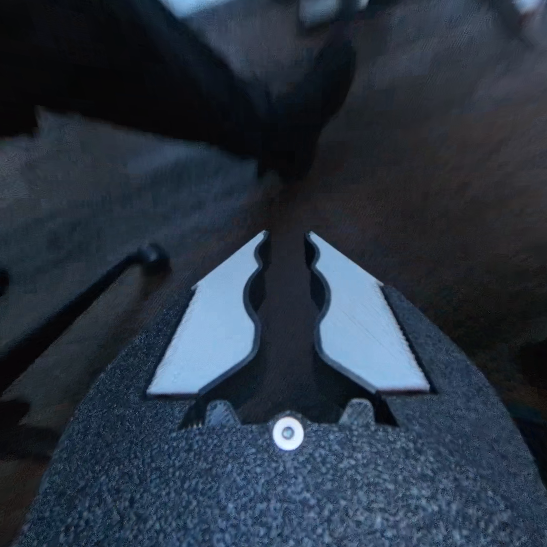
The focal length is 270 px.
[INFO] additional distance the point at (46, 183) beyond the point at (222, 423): 66.0 centimetres
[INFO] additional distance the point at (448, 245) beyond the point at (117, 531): 51.5 centimetres
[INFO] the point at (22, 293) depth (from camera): 64.9 centimetres
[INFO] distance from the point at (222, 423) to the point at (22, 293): 81.0 centimetres
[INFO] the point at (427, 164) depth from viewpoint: 61.0 centimetres
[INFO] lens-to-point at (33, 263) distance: 66.4 centimetres
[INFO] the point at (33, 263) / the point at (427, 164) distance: 96.2 centimetres
